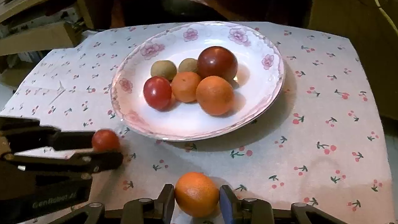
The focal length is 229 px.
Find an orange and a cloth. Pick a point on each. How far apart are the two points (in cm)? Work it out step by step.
Orange: at (197, 194), depth ≈ 13.1 cm
Cloth: at (321, 133), depth ≈ 19.4 cm
Gap across the image ≈ 12.2 cm
Depth gap = 19.4 − 13.1 = 6.3 cm
Straight-line distance = √(gap across the image² + depth gap²) = √(12.2² + 6.3²) = 13.7 cm
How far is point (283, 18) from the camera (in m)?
0.381
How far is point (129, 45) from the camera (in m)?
0.335
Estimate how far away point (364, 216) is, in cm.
14.1
